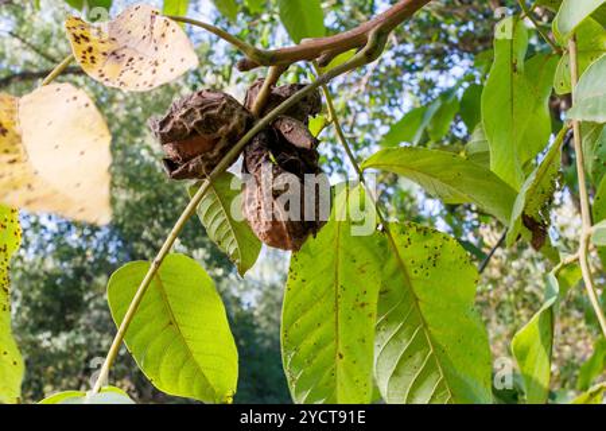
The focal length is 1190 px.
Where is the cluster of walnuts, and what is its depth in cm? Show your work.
Position in the image: (261, 156)
Edges: (175, 101), (322, 222)
Span in pixels = sqrt((322 - 175)^2 + (222 - 101)^2) = 190 px
Physical span: about 7.5 cm
Distance = focal length * physical span / span in pixels = 1190 * 7.5 / 190 = 47.0 cm
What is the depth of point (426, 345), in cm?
52.2
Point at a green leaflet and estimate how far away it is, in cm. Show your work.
Position in the image: (333, 310)
Edges: (322, 402), (349, 191)
Span in pixels = sqrt((349 - 322)^2 + (402 - 191)^2) = 213 px
Physical span: about 9.3 cm
Distance = focal length * physical span / span in pixels = 1190 * 9.3 / 213 = 52.0 cm
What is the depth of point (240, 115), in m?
0.47
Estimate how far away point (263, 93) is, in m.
0.48
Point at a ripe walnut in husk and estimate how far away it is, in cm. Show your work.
Position in the image: (284, 175)
Edges: (284, 86), (284, 248)
Span in pixels = 248 - 86 = 162 px
Physical span: about 6.3 cm
Distance = focal length * physical span / span in pixels = 1190 * 6.3 / 162 = 46.3 cm
